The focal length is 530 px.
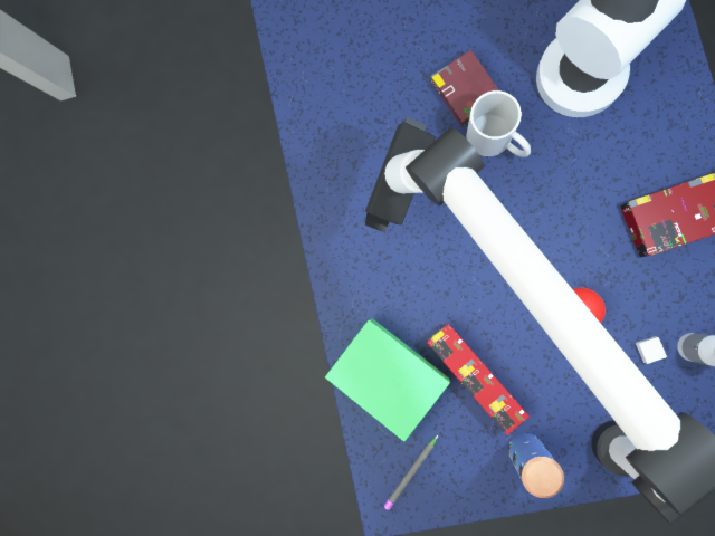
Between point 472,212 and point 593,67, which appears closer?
point 472,212

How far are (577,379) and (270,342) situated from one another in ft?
3.747

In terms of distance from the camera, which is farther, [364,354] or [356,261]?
[356,261]

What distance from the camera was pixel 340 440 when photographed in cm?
171.5

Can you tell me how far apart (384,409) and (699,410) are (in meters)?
0.467

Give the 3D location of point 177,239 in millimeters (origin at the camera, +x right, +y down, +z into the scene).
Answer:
(-624, -99, 1837)

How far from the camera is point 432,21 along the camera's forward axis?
2.895 feet

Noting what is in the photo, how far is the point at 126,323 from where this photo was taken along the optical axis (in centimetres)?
184.3

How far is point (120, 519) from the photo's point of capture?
70.88 inches

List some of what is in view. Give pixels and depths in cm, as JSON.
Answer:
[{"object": "box", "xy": [477, 379], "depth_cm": 79.8}, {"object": "mug", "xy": [496, 122], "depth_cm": 85.3}, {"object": "pen", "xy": [410, 474], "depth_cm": 83.0}]

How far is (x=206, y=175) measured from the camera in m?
1.838

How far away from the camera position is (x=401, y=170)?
0.626 meters

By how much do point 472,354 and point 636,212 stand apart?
1.050 feet

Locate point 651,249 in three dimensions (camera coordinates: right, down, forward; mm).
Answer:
(431, -27, 777)

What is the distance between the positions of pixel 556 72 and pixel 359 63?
1.040 feet

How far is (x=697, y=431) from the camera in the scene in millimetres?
424

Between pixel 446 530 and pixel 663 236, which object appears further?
pixel 446 530

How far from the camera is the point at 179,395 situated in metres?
1.800
